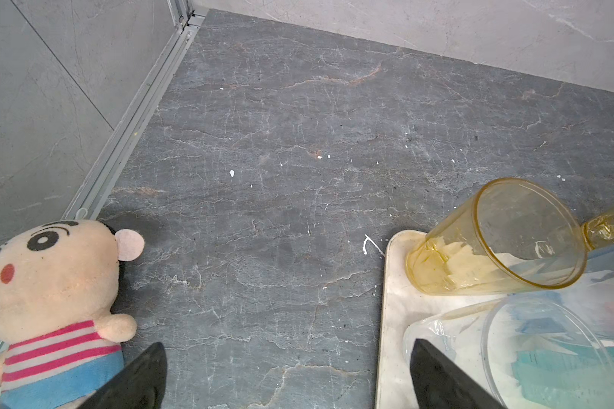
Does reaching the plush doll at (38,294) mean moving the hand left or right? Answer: Left, I think.
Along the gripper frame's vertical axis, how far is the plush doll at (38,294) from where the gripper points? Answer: Move 5.8 centimetres down.
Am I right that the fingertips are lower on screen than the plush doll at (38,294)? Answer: Yes.
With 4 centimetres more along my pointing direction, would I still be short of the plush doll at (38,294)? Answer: Yes
